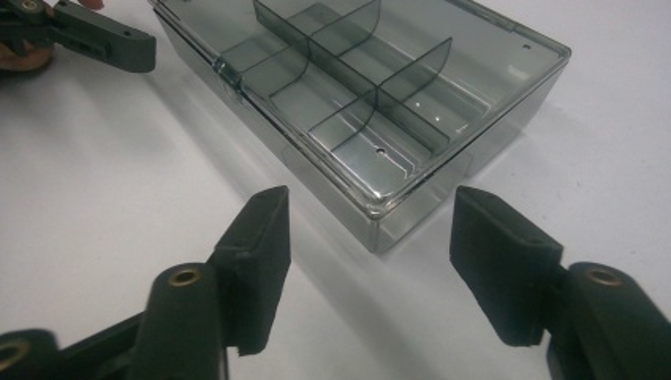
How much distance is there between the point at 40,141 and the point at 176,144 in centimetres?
8.4

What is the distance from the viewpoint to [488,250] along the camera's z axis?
0.263ft

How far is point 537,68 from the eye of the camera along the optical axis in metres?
0.162

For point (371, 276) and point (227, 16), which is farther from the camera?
point (227, 16)

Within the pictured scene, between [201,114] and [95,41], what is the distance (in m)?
0.062

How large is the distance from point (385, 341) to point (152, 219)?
4.91 inches

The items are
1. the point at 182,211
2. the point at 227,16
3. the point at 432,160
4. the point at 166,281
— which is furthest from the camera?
the point at 227,16

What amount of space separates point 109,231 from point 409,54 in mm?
200

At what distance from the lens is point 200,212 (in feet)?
0.563

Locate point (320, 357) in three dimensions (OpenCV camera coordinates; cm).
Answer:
(-0.6, 6.5, 13.4)

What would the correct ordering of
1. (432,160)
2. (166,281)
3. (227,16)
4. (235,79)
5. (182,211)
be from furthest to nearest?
(227,16), (182,211), (235,79), (432,160), (166,281)

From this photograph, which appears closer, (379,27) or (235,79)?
(235,79)

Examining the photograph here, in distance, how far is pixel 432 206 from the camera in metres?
0.162

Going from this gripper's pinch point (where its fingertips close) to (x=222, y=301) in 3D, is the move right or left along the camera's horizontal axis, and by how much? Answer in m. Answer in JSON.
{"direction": "left", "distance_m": 0.030}

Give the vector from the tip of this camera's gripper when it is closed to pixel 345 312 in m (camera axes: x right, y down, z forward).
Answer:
(-0.004, 0.044, 0.030)

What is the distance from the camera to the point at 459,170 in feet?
0.499

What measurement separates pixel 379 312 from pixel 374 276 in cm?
1.6

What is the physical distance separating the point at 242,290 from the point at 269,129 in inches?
3.63

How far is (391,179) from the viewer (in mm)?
174

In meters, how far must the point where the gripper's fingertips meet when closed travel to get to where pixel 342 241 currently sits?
0.051

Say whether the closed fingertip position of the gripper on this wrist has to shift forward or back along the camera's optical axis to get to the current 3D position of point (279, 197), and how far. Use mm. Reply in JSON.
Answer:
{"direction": "back", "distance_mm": 21}

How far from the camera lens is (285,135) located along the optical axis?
13.4 cm

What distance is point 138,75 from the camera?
23.2 cm

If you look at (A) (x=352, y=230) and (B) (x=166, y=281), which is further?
(A) (x=352, y=230)

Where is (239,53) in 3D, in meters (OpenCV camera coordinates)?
(-0.065, -0.094, 0.235)

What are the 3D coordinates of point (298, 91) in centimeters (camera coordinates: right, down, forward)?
(-2.3, -6.1, 21.1)

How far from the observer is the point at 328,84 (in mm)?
211
